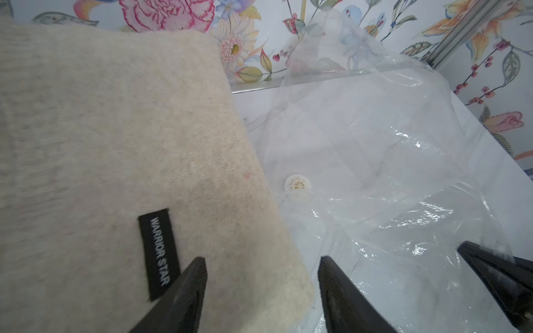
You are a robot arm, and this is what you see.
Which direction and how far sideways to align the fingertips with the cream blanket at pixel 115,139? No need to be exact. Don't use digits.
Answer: left: twelve centimetres
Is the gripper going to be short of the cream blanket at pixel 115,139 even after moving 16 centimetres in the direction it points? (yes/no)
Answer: no
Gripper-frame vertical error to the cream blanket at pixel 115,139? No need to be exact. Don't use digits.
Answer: up: three centimetres
